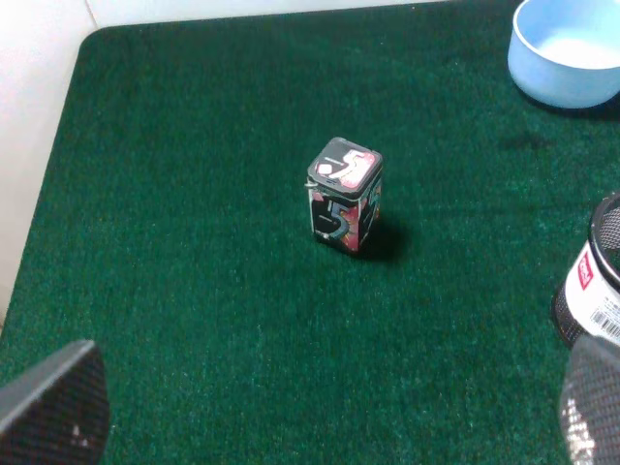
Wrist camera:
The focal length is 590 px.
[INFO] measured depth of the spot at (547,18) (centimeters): 57
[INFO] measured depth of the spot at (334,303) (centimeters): 43
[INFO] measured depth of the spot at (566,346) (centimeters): 41
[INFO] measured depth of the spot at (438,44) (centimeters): 60
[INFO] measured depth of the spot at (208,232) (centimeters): 48
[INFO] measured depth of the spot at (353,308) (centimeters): 43
